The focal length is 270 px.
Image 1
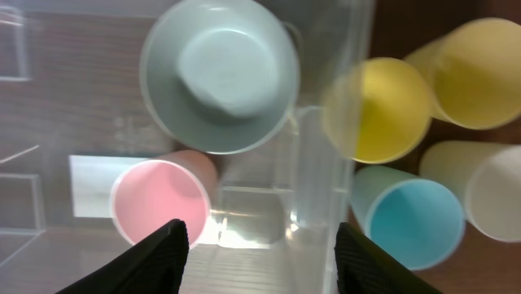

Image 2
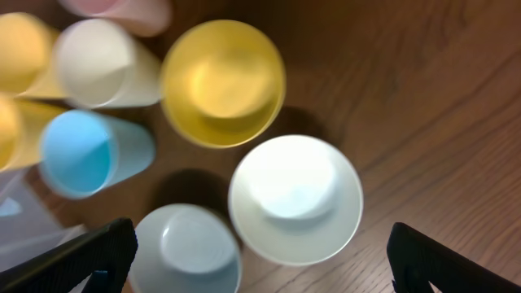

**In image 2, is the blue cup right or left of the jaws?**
left

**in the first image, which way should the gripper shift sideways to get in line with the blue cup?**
right

